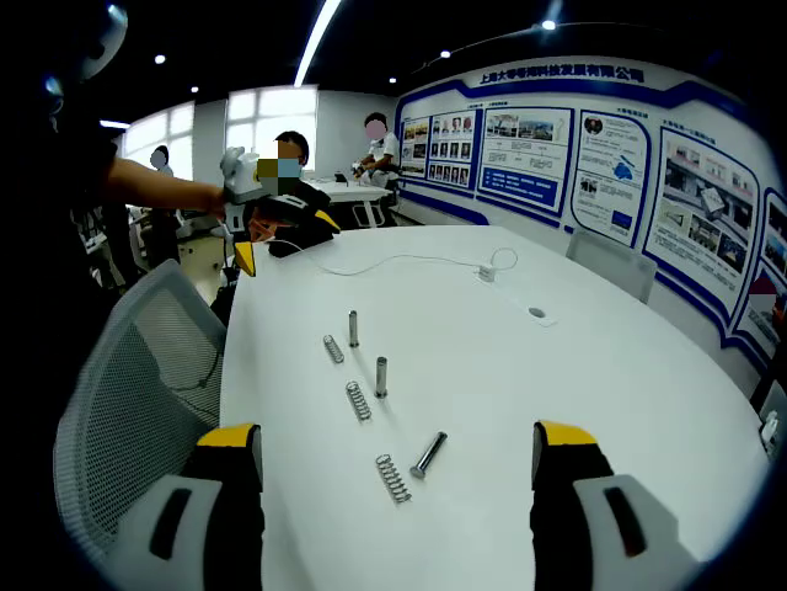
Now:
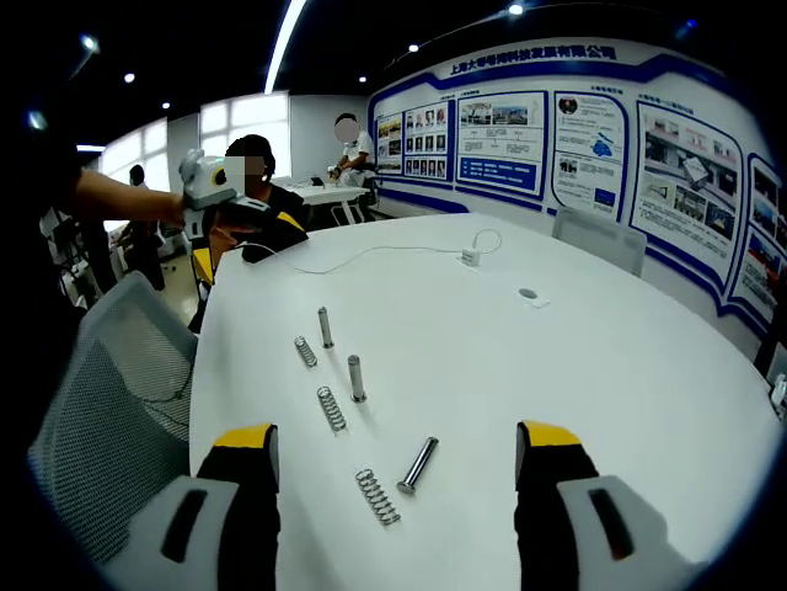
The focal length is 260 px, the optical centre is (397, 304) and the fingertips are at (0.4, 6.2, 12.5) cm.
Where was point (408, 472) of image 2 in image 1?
[420, 459]
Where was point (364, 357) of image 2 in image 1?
[387, 358]
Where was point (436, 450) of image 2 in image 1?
[445, 443]
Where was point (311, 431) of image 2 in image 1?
[337, 420]
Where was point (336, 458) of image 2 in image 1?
[359, 444]
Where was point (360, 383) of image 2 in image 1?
[384, 381]
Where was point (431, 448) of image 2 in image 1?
[440, 441]
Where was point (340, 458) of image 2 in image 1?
[362, 444]
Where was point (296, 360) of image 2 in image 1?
[324, 356]
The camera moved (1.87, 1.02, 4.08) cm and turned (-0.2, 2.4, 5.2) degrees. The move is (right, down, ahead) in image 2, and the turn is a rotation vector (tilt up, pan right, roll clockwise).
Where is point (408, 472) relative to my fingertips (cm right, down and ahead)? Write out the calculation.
Same point in image 1: (420, 459)
Lens distortion: too large to triangulate
Estimated depth ~ 18.7 cm
Right of the camera ~ 0.9 cm
Down from the camera ~ 14.1 cm
Offset = (right, down, depth) - fingertips = (0.9, 14.1, 18.7) - (0.4, 6.2, 12.5) = (0.5, 7.9, 6.2) cm
Would closing now pinch that exact spot? no
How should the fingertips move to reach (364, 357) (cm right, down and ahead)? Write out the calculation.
Same point in image 1: (387, 358)
Lens distortion: small
Corrected for the turn = (387, 358) rotated by (0.2, -2.4, -5.2) degrees = (381, 358)
Shift in x = 381 - 364 = 17 px
Pixels from centre = 381 - 397 = -16 px
Depth = (focal length * move right - pixels from centre * move ahead) / shift = (260 * 1.87 - (-16) * 4.08) / 17 = (486.2 - (-65.28)) / 17 = 551.48 / 17 = 32.4 cm
Right of the camera = (x - centre x) * depth / focal length = (364 - 397) * 32.4 / 260 = -4.1 cm
Down from the camera = (y - centre y) * depth / focal length = (357 - 304) * 32.4 / 260 = 6.6 cm
Offset = (right, down, depth) - fingertips = (-4.1, 6.6, 32.4) - (0.4, 6.2, 12.5) = (-4.5, 0.4, 19.9) cm
Would closing now pinch that exact spot? no
